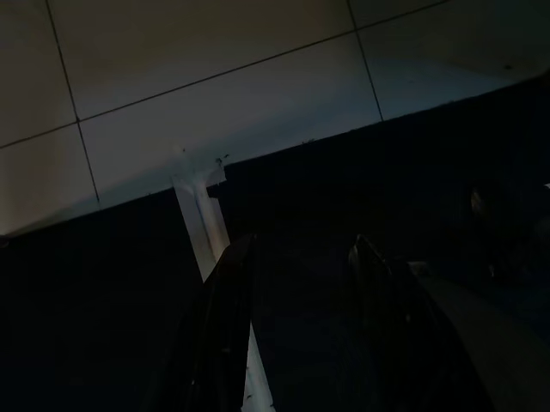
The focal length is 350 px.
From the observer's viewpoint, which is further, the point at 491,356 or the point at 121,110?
the point at 121,110

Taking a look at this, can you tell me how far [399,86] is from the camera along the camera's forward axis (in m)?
0.634

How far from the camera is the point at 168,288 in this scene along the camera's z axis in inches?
25.11

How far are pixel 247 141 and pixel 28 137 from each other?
43.8cm

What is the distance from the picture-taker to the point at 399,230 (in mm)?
613

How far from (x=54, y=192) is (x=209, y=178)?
0.306m

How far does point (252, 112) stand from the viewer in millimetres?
650

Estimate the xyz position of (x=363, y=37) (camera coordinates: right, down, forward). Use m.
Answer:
(0.159, -0.312, 0.647)

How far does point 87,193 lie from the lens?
66.6 cm

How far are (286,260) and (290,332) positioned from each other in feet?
0.412

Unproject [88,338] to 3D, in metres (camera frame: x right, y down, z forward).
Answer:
(-0.350, 0.247, 0.646)

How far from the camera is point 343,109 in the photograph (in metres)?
0.638

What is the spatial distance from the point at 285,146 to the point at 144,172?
0.269m

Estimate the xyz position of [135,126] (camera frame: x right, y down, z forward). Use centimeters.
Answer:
(-27.2, -15.1, 66.9)

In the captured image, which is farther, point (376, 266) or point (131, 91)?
point (131, 91)

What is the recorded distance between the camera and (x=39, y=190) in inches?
26.55

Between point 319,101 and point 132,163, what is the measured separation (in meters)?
0.368

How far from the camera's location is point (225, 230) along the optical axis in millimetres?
636

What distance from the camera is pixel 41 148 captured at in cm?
68.2

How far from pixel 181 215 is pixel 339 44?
431 mm

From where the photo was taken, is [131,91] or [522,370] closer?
[522,370]
